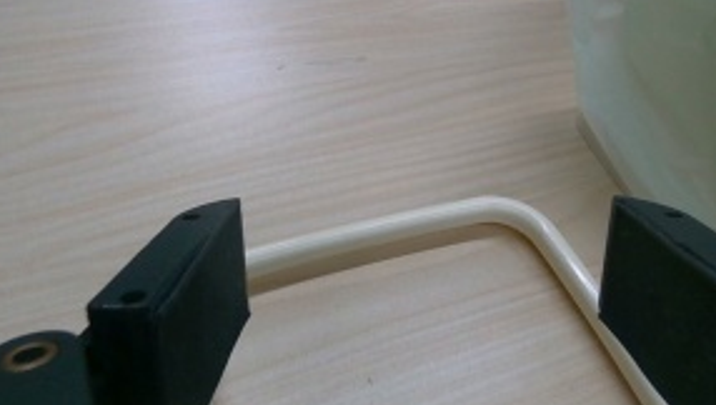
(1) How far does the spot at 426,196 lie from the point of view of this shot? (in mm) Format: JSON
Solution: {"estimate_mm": 256}
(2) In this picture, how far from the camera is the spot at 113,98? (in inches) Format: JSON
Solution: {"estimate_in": 11.1}
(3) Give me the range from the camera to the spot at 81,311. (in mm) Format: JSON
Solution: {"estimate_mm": 207}
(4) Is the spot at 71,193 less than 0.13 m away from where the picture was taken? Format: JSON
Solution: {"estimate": false}
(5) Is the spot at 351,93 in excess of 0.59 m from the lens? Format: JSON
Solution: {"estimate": false}
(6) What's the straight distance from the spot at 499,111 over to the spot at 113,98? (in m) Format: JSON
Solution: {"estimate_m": 0.204}
